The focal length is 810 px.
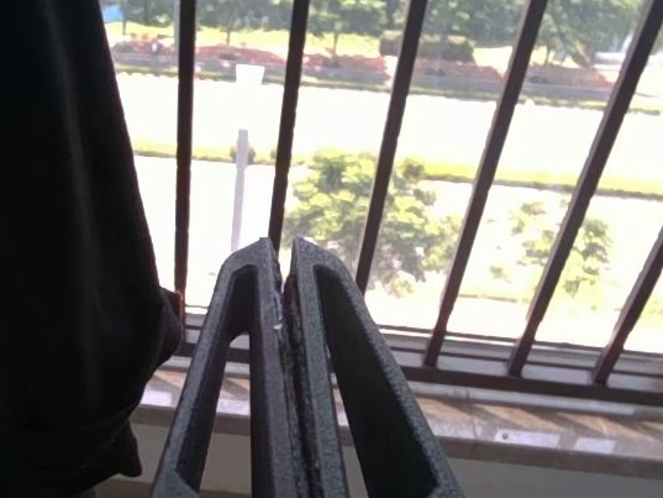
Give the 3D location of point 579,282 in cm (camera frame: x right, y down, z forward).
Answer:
(34.3, 4.9, 120.8)

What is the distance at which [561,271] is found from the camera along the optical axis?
1.137 m

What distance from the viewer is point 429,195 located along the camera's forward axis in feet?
3.592

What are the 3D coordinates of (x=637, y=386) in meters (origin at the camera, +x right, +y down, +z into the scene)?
(0.440, 0.202, 1.252)

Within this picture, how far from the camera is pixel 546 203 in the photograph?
1.112 metres

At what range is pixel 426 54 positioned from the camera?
3.185 feet

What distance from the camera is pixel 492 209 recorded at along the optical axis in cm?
111.4

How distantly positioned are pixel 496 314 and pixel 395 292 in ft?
0.510

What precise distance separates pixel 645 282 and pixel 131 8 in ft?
2.488

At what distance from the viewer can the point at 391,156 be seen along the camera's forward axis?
1.030 metres

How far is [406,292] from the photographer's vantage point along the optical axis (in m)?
1.204

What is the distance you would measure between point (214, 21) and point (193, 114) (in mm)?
118

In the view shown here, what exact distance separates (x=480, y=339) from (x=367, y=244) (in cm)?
27.9

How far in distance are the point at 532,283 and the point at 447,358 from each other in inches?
6.38

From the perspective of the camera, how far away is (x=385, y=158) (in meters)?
1.030

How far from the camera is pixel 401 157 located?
105.7cm

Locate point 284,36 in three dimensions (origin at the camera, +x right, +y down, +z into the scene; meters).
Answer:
(-0.057, -0.243, 0.945)

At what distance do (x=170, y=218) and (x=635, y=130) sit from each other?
0.589 metres
